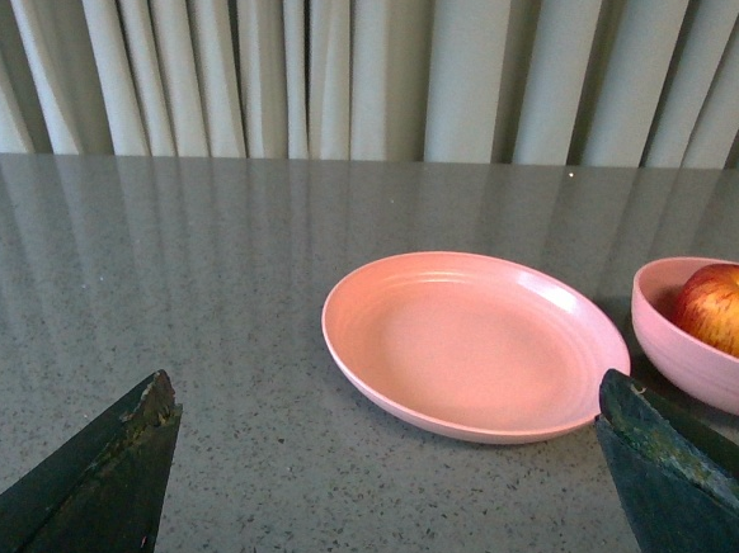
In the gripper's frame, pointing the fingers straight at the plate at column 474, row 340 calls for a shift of 3.6 inches right and 6.0 inches down.
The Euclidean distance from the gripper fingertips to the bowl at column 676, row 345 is 10.3 inches.
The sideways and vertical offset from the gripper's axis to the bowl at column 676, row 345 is 7.3 inches right and 4.3 inches down.
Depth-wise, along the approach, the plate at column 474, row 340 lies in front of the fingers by 8.2 inches.
